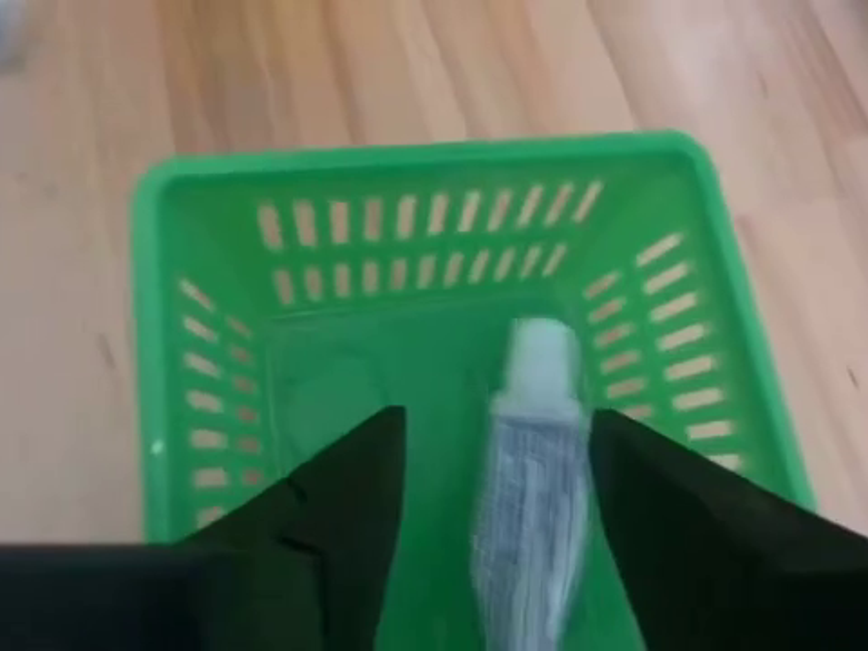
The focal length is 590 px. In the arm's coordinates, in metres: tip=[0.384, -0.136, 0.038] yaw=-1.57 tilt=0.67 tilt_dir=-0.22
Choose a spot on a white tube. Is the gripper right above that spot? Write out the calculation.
White tube: at (525, 474)
Going straight down, the gripper lands at: (481, 442)
Offset right in the picture ≈ 0.009 m
Offset up in the picture ≈ -0.007 m
Picture right, in the arm's axes = (cos(yaw), sin(yaw)) = (cos(-1.57), sin(-1.57)) = (0.001, -1.000)
Picture up, in the arm's axes = (-sin(yaw), cos(yaw)) = (1.000, 0.001)
Move = offset right × picture right + offset up × picture up = 0.009 × (0.001, -1.000) + (-0.007) × (1.000, 0.001) = (-0.007, -0.009) m
Goal = tip + move = (0.384, -0.136) + (-0.007, -0.009) = (0.377, -0.145) m
Length of the move = √((-0.007)² + (-0.009)²) = 0.011 m
Lined up (within 0.02 m)? 0.011 < 0.02, so yes
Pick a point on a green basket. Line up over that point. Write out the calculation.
Green basket: at (422, 272)
Going straight down, the gripper lands at: (481, 442)
Offset right in the picture ≈ -0.014 m
Offset up in the picture ≈ 0.041 m
Picture right, in the arm's axes = (cos(yaw), sin(yaw)) = (cos(-1.57), sin(-1.57)) = (0.001, -1.000)
Picture up, in the arm's axes = (-sin(yaw), cos(yaw)) = (1.000, 0.001)
Move = offset right × picture right + offset up × picture up = -0.014 × (0.001, -1.000) + 0.041 × (1.000, 0.001) = (0.041, 0.014) m
Goal = tip + move = (0.384, -0.136) + (0.041, 0.014) = (0.425, -0.122) m
Length of the move = √(0.041² + 0.014²) = 0.043 m
Lined up to begin with (within 0.02 m)? 0.043 ≥ 0.02, so no
